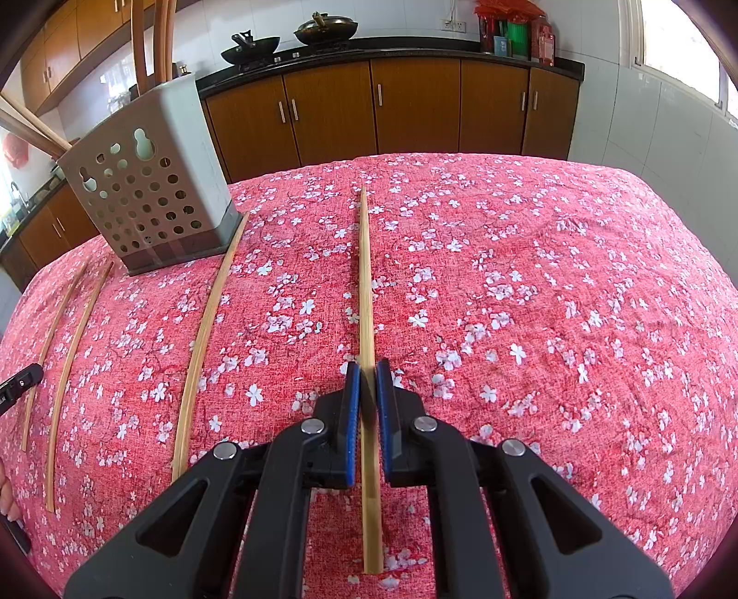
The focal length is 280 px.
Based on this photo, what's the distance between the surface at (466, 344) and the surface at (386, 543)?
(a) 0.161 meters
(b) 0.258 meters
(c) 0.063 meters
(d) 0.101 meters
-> (d) 0.101 meters
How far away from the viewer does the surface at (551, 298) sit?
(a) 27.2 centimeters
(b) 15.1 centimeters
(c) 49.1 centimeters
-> (b) 15.1 centimeters
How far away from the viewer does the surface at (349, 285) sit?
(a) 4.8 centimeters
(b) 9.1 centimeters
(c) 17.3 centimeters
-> (c) 17.3 centimeters
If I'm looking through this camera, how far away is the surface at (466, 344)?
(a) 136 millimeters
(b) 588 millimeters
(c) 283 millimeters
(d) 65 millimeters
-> (a) 136 millimeters
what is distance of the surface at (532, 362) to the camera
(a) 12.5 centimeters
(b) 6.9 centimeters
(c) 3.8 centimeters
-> (a) 12.5 centimeters
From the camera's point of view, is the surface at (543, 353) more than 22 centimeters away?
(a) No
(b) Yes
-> (a) No
